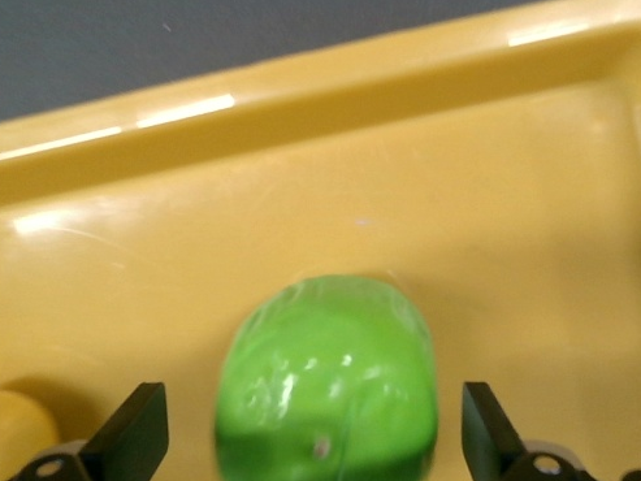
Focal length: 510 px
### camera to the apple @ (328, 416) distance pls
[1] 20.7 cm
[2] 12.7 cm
2

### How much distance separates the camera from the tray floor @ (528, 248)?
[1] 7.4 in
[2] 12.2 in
1

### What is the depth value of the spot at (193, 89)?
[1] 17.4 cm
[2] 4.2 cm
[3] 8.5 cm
1

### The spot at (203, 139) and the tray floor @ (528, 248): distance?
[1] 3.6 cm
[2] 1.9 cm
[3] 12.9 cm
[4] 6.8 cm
3

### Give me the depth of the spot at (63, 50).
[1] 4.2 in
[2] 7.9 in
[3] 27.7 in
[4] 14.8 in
2

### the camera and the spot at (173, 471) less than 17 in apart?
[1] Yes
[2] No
1

